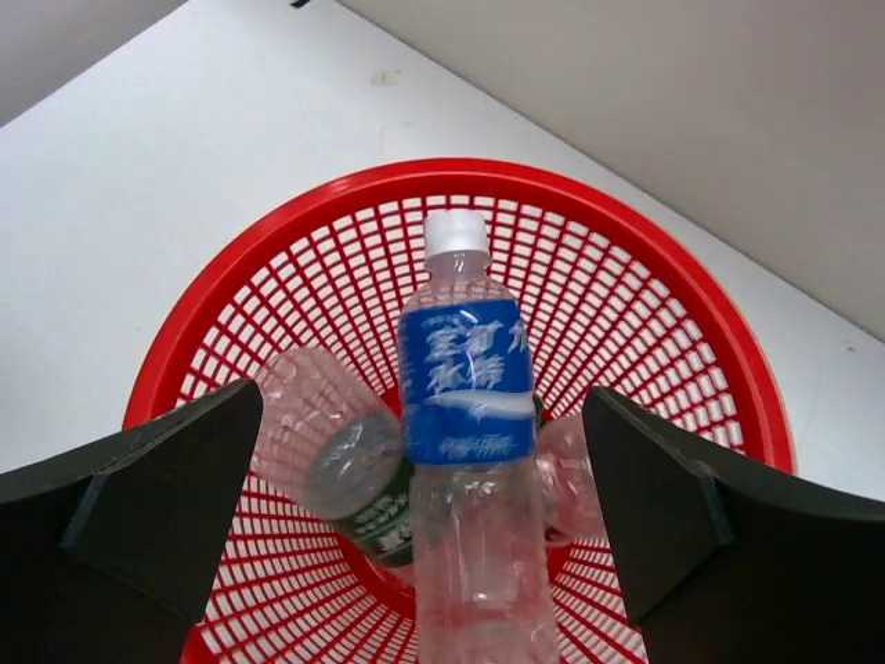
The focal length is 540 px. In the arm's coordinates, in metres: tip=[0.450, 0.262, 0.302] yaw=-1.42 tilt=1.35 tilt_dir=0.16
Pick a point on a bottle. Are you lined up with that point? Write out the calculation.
Bottle: pixel (465, 363)
Going straight down, the gripper lands at: (445, 530)
Error right in the image: about 0.013 m
Error up in the image: about 0.027 m
Image right, in the arm's axes = (cos(yaw), sin(yaw)) = (cos(-1.42), sin(-1.42)) = (0.150, -0.989)
Image up, in the arm's axes = (-sin(yaw), cos(yaw)) = (0.989, 0.150)
Move = error right * image right + error up * image up = 0.013 * (0.150, -0.989) + 0.027 * (0.989, 0.150) = (0.029, -0.009) m
New position = tip + move = (0.450, 0.262) + (0.029, -0.009) = (0.479, 0.253) m
Distance to move = sqrt(0.029^2 + (-0.009)^2) = 0.030 m
Lined up (within 0.02 m)? 0.030 >= 0.02, so no
